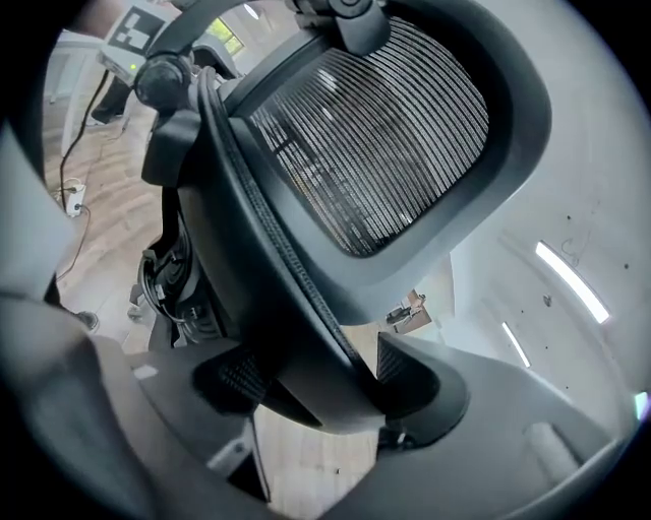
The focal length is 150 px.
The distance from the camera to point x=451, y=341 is 3.21 meters.
